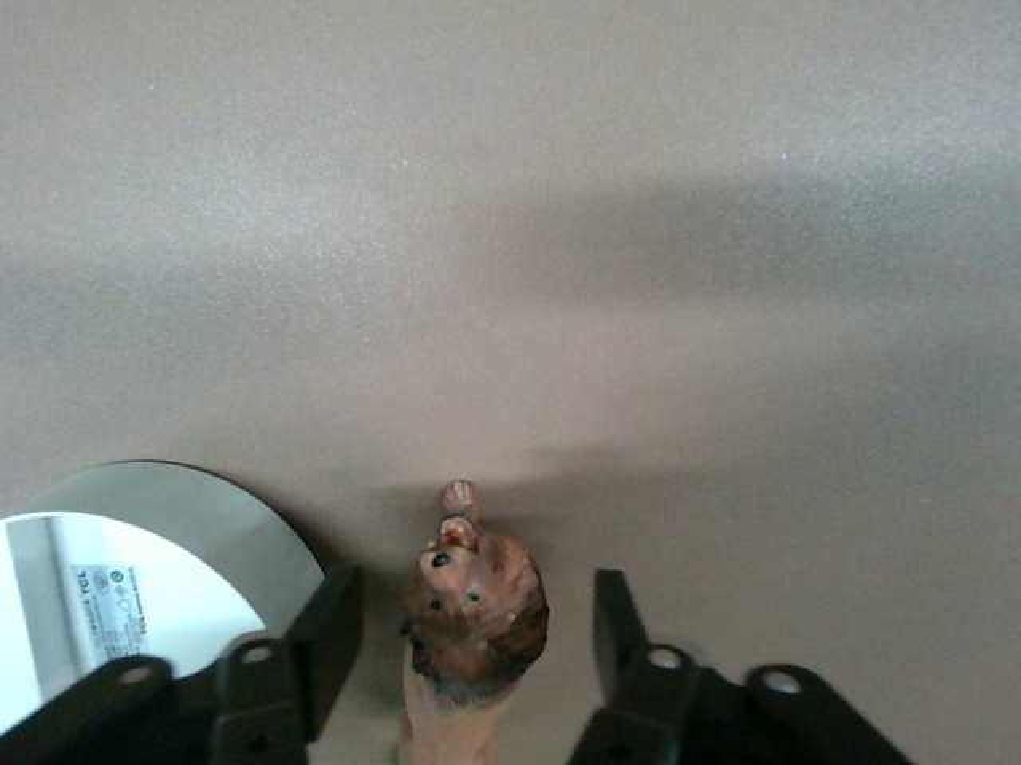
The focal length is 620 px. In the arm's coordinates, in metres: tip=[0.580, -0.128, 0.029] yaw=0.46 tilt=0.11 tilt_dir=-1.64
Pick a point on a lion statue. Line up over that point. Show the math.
Lion statue: pixel (474, 615)
Spot straight below the gripper: (476, 622)
Error right in the picture: about 0.005 m
Error up in the picture: about 0.026 m
Picture right, in the arm's axes = (cos(yaw), sin(yaw)) = (cos(0.46), sin(0.46)) = (0.896, 0.444)
Picture up, in the arm's axes = (-sin(yaw), cos(yaw)) = (-0.444, 0.896)
Move = error right * picture right + error up * picture up = 0.005 * (0.896, 0.444) + 0.026 * (-0.444, 0.896) = (-0.007, 0.026) m
New position = tip + move = (0.580, -0.128) + (-0.007, 0.026) = (0.573, -0.102) m
Distance to move = sqrt((-0.007)^2 + 0.026^2) = 0.027 m
Lined up already (within 0.02 m)? 0.027 >= 0.02, so no
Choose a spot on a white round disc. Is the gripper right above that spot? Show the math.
White round disc: pixel (144, 558)
Spot straight below the gripper: (476, 622)
Error right in the picture: about -0.086 m
Error up in the picture: about 0.019 m
Picture right, in the arm's axes = (cos(yaw), sin(yaw)) = (cos(0.46), sin(0.46)) = (0.896, 0.444)
Picture up, in the arm's axes = (-sin(yaw), cos(yaw)) = (-0.444, 0.896)
Move = error right * picture right + error up * picture up = -0.086 * (0.896, 0.444) + 0.019 * (-0.444, 0.896) = (-0.085, -0.021) m
New position = tip + move = (0.580, -0.128) + (-0.085, -0.021) = (0.495, -0.149) m
Distance to move = sqrt((-0.085)^2 + (-0.021)^2) = 0.088 m
Lined up (within 0.02 m)? 0.088 >= 0.02, so no
